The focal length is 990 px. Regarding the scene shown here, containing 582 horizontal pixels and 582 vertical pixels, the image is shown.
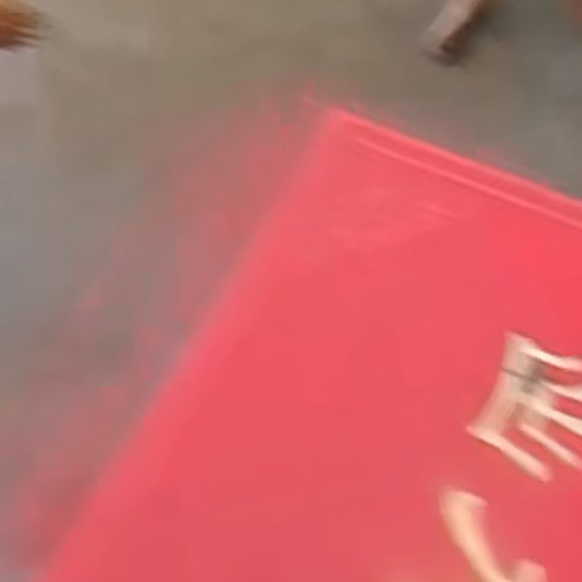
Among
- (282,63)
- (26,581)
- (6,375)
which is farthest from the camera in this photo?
(282,63)

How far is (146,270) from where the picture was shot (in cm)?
114.1

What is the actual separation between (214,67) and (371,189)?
0.313m

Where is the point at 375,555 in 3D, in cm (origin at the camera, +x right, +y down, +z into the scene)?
(8.1, 25.2, 96.5)

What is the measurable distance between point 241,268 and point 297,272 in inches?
2.54

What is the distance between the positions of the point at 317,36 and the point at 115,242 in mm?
410

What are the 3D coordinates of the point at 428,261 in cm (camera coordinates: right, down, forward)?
(15.7, -3.5, 112.8)

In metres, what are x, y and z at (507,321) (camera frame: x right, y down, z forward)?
(0.237, 0.033, 1.082)

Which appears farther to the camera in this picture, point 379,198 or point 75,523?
point 379,198

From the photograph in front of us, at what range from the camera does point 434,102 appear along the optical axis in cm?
122.8

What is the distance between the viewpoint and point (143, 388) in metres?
1.082

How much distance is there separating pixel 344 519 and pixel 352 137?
462mm

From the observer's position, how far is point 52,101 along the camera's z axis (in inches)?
51.40

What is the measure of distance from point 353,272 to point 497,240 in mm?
169

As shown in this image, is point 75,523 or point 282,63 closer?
point 75,523

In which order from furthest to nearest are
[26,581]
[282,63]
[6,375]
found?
[282,63] > [6,375] > [26,581]

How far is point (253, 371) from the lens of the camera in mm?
1083

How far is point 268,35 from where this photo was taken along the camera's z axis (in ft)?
4.416

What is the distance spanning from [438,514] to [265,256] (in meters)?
0.349

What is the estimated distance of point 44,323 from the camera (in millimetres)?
1118

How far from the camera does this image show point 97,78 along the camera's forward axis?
1323mm

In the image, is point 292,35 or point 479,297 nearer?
point 479,297

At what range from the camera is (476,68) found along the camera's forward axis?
49.26 inches
